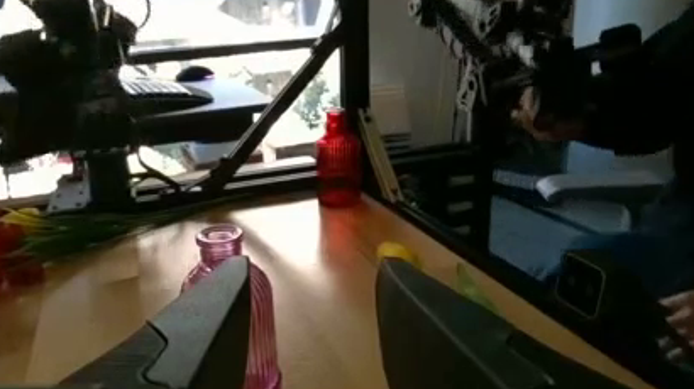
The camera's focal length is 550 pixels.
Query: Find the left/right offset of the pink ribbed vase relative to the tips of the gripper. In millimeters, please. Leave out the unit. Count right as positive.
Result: -11
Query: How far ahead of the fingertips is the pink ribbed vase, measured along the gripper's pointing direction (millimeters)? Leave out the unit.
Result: 204
